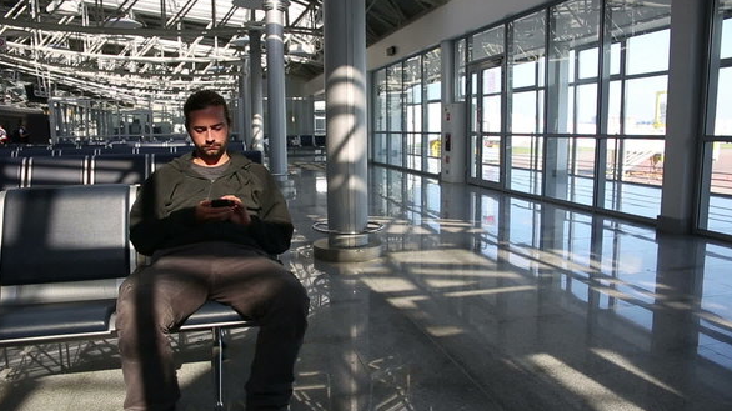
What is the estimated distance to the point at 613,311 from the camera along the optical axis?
4.36m

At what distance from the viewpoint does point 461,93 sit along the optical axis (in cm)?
1515

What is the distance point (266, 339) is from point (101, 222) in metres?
1.24

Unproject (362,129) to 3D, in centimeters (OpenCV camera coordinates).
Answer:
(-3, -81, 616)

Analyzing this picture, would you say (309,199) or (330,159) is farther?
(309,199)

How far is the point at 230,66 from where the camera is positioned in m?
33.5

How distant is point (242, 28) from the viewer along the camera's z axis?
683 inches

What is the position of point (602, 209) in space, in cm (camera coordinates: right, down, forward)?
(393, 6, 967)

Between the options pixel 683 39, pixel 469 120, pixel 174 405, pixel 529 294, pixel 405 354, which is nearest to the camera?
pixel 174 405

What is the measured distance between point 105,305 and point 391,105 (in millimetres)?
19751

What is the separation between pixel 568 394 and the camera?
2.96 m

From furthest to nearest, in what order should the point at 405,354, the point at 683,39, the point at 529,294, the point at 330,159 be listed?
the point at 683,39, the point at 330,159, the point at 529,294, the point at 405,354

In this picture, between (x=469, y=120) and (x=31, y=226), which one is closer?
(x=31, y=226)

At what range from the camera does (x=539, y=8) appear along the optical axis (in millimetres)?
11269

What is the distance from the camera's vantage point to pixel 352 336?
12.5 feet

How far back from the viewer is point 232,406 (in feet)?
9.09

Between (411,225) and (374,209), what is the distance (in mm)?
1906

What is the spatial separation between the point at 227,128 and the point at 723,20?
7052mm

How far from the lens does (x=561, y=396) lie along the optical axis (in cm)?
293

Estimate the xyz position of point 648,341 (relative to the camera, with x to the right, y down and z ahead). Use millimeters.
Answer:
(1816, 874, 3739)

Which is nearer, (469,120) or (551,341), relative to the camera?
(551,341)

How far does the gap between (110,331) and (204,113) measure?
1.13 m

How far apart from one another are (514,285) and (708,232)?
394cm
